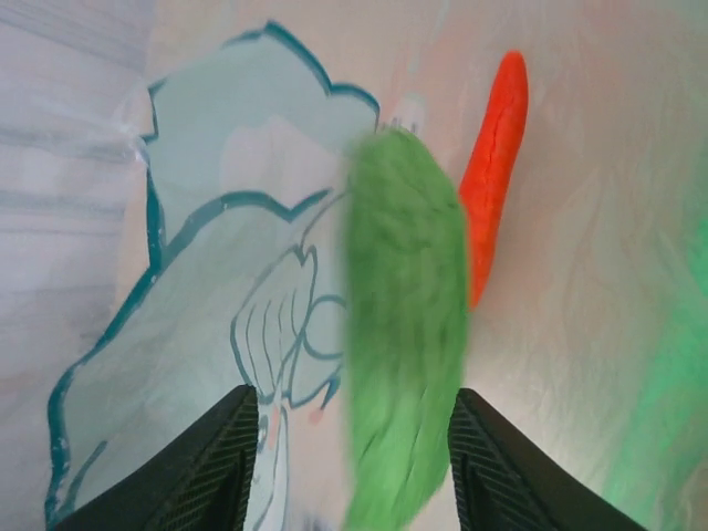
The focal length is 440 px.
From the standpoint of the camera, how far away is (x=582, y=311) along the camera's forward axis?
257 millimetres

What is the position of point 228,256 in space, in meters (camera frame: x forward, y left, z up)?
(0.407, 0.115, 0.006)

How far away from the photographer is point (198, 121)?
436mm

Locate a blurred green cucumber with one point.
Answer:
[404, 343]

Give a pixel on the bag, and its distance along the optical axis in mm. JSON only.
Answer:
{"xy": [199, 277], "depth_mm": 432}

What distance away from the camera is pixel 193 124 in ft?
1.444

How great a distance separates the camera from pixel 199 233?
0.432m

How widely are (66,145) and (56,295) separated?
0.185 meters

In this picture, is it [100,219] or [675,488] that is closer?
[675,488]

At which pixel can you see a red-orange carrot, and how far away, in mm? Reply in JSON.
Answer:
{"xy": [495, 166], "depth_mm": 257}

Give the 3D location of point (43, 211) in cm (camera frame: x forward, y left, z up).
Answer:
(49.9, 35.5, 5.9)

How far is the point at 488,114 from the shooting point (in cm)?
26.4

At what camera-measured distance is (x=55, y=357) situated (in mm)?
558

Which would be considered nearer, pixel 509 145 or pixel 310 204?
pixel 509 145

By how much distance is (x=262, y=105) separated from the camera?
389 millimetres

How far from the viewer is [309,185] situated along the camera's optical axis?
14.05 inches

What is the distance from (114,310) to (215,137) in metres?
0.288

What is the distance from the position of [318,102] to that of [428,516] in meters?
0.329

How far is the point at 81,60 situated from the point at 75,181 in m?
0.138

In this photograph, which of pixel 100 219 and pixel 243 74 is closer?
pixel 243 74
